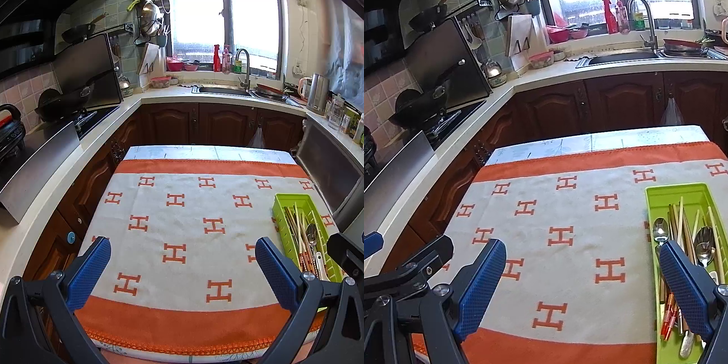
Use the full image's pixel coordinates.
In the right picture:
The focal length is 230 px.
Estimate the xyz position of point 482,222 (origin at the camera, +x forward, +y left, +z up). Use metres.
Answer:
(0.507, 0.148, -0.092)

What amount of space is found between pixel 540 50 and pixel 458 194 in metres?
1.11

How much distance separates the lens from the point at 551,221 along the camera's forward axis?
447 millimetres

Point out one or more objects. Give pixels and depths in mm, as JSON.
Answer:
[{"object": "green utensil tray", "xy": [658, 197], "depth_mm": 371}]

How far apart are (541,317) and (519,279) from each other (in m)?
0.08

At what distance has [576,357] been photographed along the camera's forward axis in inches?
9.28

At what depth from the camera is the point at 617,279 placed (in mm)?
310

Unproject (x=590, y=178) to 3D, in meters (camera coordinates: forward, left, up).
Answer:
(0.507, -0.101, 0.007)

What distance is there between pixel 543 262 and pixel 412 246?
1.276 feet

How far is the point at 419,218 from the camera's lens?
557 mm

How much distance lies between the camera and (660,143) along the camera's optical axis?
1.784 ft

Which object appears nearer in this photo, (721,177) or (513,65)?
(721,177)

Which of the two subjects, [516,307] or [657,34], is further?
[657,34]

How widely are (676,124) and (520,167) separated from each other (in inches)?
30.30

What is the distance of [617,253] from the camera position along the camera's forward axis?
1.136ft

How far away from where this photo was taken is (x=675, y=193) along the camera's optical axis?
0.36 m

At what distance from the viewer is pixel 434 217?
61.5 cm

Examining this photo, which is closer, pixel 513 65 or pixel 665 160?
pixel 665 160
